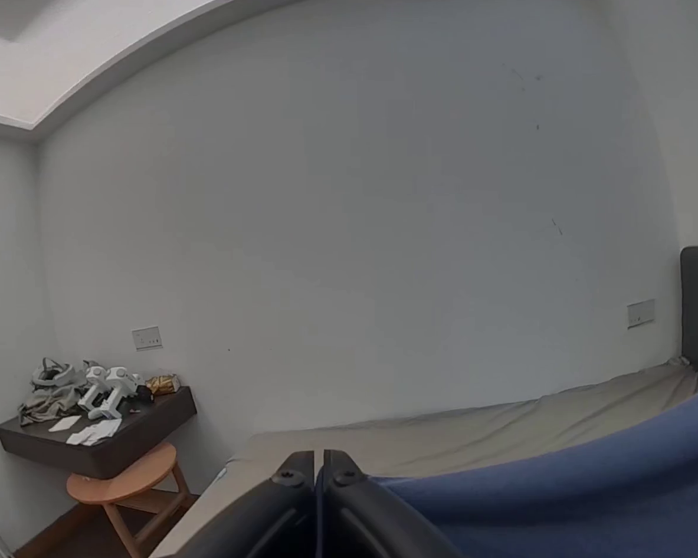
Prompt: Is the spot at column 148, row 207 nearer to the camera than the round wooden stool near column 124, row 487, or the other way round? Return JSON.
Response: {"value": "round wooden stool near column 124, row 487"}

Prompt: What depth would a depth sensor at the camera report for the dark wall shelf near column 102, row 459, in m? Return JSON.
Response: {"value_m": 0.78}

Prompt: What's the range from the camera to the spot at column 209, row 448, in m? Return JSON.
Response: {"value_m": 1.36}

Prompt: the camera and the spot at column 464, row 367 more than 0.68 m apart? Return JSON.
Response: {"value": true}

Prompt: Which one's further back, the spot at column 110, row 412 or the spot at column 106, row 301? Return JSON.
Response: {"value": "spot at column 106, row 301"}

